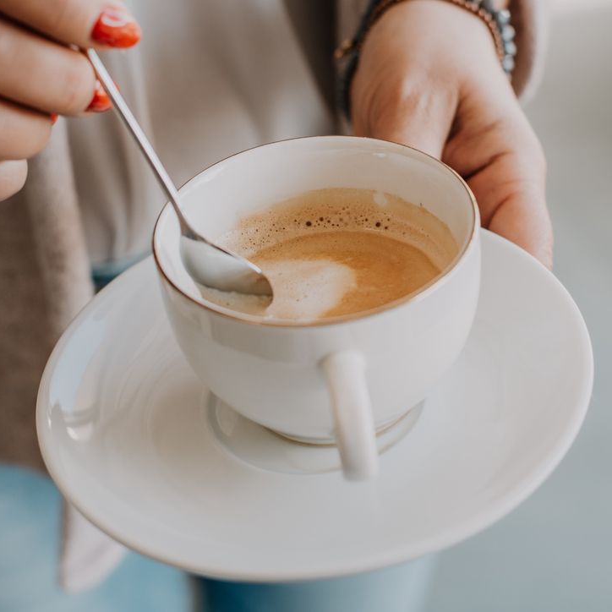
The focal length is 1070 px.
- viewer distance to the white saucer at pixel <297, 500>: 30.0 cm
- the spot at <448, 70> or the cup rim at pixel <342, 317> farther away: the spot at <448, 70>
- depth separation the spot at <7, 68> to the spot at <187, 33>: 15.5 cm
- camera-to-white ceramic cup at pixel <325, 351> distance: 28.0 cm
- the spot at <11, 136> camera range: 28.9 cm
